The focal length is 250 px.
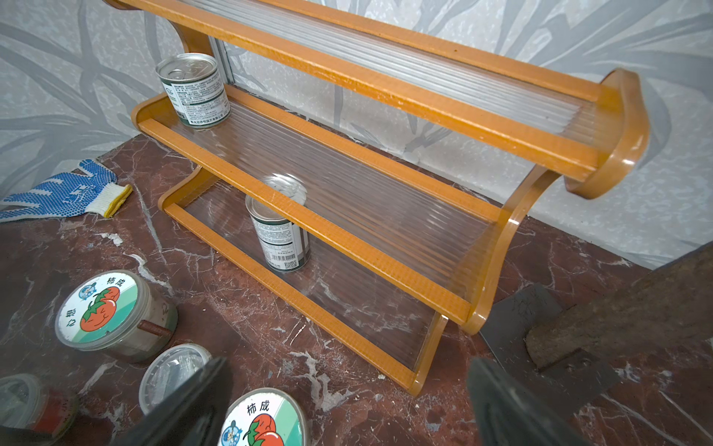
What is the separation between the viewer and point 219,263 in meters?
0.41

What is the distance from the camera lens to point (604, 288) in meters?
0.42

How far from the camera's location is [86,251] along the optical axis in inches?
16.30

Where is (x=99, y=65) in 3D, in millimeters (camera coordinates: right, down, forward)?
(-531, -317, 534)

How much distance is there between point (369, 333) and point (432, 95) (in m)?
0.30

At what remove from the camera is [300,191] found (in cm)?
31.2

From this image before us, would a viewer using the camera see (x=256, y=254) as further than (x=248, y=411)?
Yes

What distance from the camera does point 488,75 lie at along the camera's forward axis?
0.649 ft

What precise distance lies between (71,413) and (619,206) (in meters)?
0.86

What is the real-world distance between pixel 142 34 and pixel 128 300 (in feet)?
1.98

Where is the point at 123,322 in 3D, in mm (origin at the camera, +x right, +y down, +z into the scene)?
(-248, 100, 275)

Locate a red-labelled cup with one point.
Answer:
(34, 403)

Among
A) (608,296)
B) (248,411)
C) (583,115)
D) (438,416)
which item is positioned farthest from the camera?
(438,416)

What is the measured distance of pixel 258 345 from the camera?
1.139ft

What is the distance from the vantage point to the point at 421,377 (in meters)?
0.30

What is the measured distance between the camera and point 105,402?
30.4 cm

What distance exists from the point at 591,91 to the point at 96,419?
57.4 cm

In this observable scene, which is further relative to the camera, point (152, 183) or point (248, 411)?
point (152, 183)
